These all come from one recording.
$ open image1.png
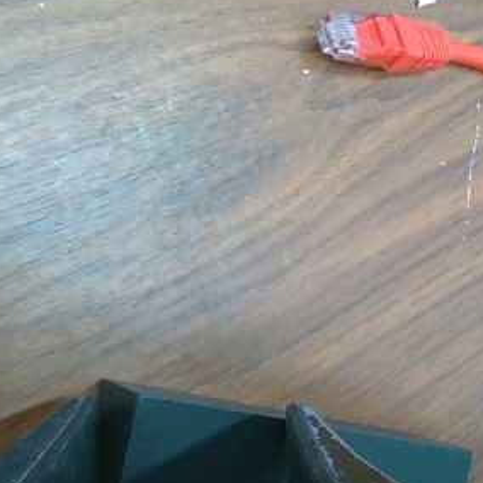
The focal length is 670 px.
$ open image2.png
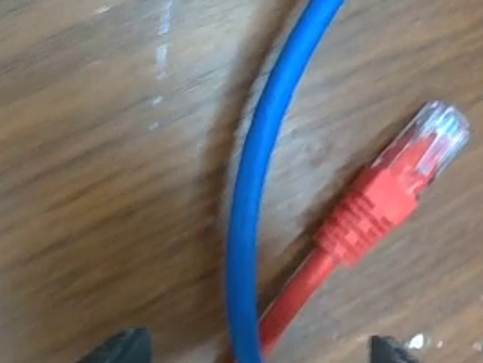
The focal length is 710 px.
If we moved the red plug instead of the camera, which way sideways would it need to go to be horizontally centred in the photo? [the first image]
left
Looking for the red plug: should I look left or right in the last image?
right
